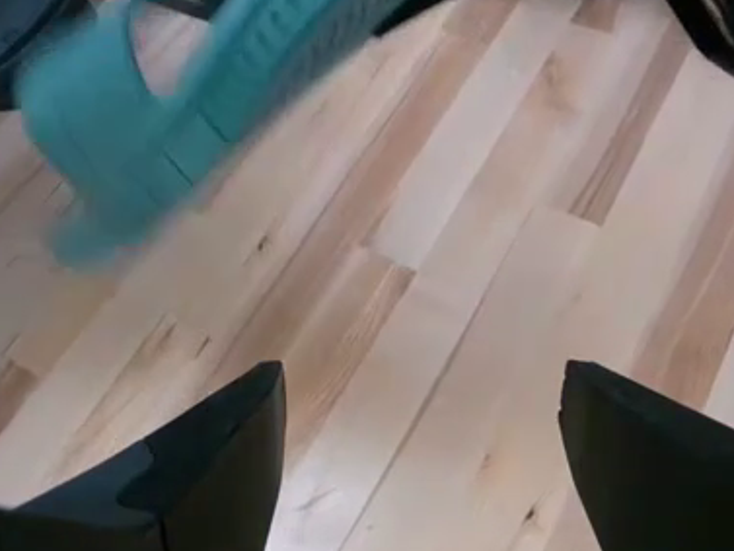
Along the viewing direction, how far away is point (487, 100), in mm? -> 455
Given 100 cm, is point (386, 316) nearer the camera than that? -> Yes
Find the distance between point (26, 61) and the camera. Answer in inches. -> 11.4
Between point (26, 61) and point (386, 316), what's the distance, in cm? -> 23.2
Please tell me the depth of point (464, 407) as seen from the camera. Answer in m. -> 0.356
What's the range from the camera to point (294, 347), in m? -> 0.388
